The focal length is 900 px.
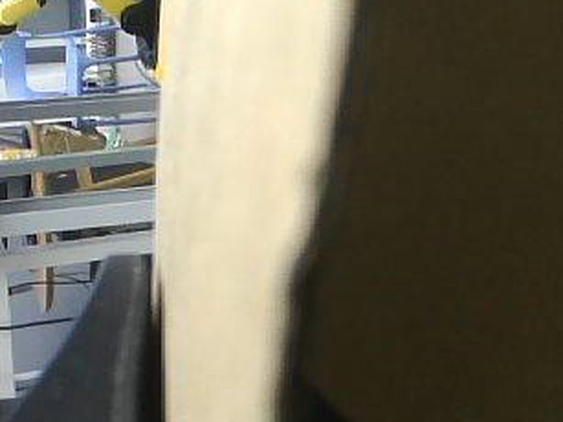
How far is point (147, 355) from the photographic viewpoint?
0.307ft

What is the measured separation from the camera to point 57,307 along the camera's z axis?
3.015 m

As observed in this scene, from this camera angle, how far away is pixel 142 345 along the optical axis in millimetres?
94

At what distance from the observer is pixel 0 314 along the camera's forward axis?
202.6cm

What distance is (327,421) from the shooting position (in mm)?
80

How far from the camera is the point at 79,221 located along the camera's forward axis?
1.861 m
